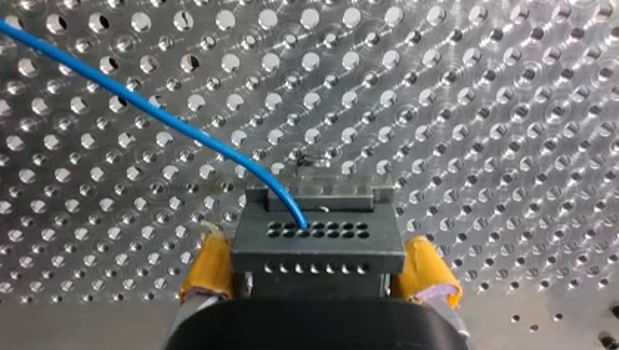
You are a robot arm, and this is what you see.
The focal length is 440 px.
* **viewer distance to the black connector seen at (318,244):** 4.3 in
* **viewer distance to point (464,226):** 10.6 in
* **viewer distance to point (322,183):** 4.6 in
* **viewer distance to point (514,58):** 8.8 in
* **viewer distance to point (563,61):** 8.9 in
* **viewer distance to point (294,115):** 9.3 in
